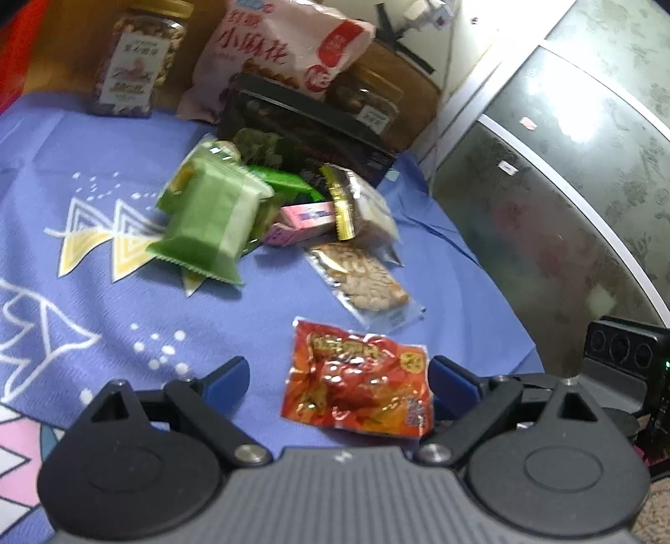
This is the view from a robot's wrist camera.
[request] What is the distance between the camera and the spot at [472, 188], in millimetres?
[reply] 634 mm
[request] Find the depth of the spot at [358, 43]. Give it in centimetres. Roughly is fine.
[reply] 37 cm
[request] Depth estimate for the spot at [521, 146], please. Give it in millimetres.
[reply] 537 mm
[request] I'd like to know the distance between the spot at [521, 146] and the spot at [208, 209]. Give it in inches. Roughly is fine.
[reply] 25 in
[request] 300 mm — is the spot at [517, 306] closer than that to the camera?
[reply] No
